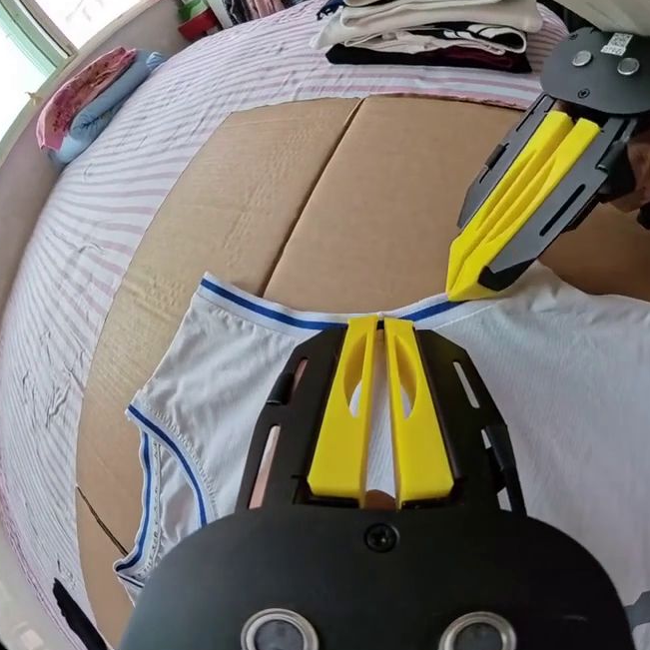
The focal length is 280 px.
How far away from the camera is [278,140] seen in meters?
0.374

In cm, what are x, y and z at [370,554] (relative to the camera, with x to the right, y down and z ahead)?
(0.7, 4.5, 4.4)

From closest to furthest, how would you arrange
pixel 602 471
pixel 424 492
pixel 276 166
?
pixel 424 492
pixel 602 471
pixel 276 166

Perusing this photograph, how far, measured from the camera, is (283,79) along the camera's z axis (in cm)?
47.7

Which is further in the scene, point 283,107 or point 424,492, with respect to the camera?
point 283,107

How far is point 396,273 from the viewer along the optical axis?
0.815 ft

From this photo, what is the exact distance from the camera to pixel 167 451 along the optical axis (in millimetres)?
290

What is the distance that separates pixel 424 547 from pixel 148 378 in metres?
0.388

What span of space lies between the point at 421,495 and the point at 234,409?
9.50 inches

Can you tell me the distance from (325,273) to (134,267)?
1.163ft

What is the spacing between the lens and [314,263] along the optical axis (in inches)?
11.27

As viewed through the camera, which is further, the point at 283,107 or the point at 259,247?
the point at 283,107

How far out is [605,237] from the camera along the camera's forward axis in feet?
0.556

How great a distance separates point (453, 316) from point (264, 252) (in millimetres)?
218

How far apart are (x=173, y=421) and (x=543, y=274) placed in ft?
1.312

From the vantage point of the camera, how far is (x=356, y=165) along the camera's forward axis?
30.3 centimetres

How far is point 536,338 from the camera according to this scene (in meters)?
0.178

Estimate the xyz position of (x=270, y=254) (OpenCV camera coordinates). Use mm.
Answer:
(-63, -79, 312)

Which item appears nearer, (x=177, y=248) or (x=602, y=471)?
(x=602, y=471)

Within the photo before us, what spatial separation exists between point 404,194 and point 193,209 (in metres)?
0.318

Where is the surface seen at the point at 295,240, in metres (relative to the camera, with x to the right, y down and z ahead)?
(-0.035, -0.093, 0.305)

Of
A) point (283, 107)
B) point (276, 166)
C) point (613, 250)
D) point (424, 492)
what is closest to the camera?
point (424, 492)

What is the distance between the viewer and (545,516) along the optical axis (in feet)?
0.473
